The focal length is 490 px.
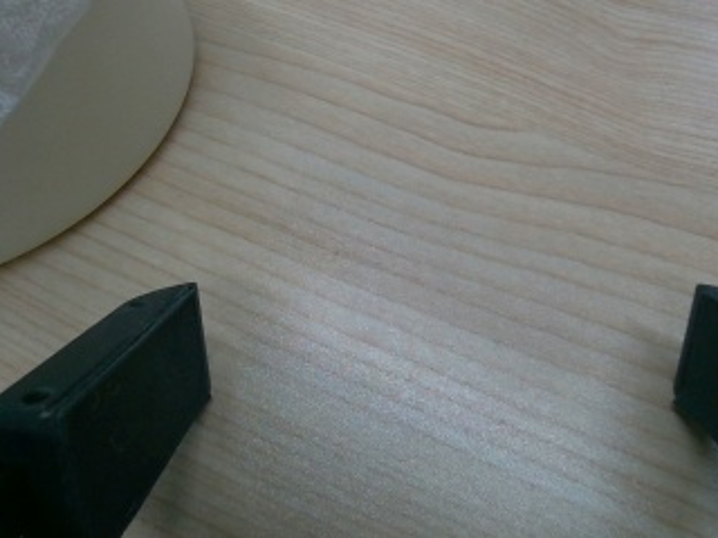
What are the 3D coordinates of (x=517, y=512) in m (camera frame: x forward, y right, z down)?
(0.090, 0.030, 0.046)

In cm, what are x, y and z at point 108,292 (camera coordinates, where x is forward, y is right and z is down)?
(11.7, -5.8, 0.5)

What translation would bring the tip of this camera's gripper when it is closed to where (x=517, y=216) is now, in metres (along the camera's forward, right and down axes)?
(0.005, 0.021, -0.019)

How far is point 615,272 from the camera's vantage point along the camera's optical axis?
0.108m

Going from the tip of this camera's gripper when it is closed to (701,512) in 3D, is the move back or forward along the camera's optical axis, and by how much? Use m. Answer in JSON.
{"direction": "back", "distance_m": 0.025}

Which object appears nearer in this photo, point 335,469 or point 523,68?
point 335,469

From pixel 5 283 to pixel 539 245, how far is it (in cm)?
12.6

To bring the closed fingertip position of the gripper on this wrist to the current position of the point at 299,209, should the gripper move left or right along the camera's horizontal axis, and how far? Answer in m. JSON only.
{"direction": "left", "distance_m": 0.032}

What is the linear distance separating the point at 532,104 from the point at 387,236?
5.8 centimetres

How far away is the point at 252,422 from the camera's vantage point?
101mm

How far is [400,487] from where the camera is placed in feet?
0.307

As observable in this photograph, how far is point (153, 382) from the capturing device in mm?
71

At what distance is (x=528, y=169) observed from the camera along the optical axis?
0.401ft

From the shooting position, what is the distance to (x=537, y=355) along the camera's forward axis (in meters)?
0.102

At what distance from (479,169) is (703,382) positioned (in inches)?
2.77

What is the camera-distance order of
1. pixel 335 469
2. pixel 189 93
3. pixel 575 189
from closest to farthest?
pixel 335 469
pixel 575 189
pixel 189 93

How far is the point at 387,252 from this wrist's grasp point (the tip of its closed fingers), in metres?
0.016

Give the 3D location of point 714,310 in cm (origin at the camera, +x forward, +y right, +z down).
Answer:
(7.2, 5.6, 0.7)

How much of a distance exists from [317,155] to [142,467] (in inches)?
3.35

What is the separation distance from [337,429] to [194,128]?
0.090 metres

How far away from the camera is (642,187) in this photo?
0.384 feet

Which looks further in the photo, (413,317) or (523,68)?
(523,68)

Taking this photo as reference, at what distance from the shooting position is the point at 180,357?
7.8 centimetres

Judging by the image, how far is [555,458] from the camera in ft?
0.306

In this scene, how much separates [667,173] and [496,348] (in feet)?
0.216

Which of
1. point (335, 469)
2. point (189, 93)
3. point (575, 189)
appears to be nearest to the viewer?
point (335, 469)

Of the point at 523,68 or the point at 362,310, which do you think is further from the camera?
the point at 523,68
